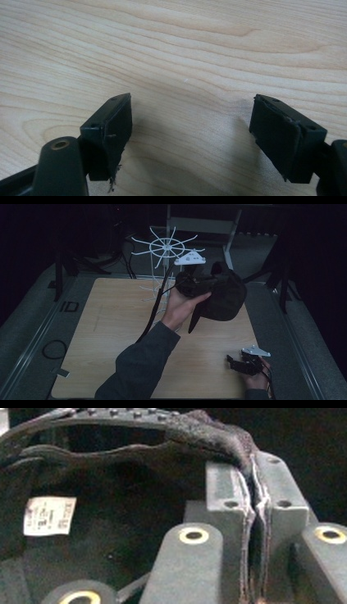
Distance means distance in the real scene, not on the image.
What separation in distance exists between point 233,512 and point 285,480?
0.85 inches

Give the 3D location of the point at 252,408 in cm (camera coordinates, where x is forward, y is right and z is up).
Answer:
(105.9, 25.3, 31.0)

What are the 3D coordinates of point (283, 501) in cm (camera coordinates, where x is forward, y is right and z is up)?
(8.4, 2.8, 0.1)

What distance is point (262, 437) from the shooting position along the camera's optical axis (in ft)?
3.562

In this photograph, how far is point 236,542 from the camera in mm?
83

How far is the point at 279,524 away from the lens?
0.266 feet

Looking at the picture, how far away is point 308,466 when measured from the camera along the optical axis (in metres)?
1.051

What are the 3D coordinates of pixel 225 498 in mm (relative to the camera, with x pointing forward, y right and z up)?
(87, 13, 2)

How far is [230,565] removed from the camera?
85mm

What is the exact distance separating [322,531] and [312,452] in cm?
104.4

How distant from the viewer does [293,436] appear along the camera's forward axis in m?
1.033

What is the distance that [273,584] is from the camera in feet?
0.282

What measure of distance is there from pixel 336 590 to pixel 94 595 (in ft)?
0.137

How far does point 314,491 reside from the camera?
1076mm

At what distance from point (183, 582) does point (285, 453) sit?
1084mm

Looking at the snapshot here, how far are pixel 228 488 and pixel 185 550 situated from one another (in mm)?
27

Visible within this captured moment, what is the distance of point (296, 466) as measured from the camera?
42.13 inches
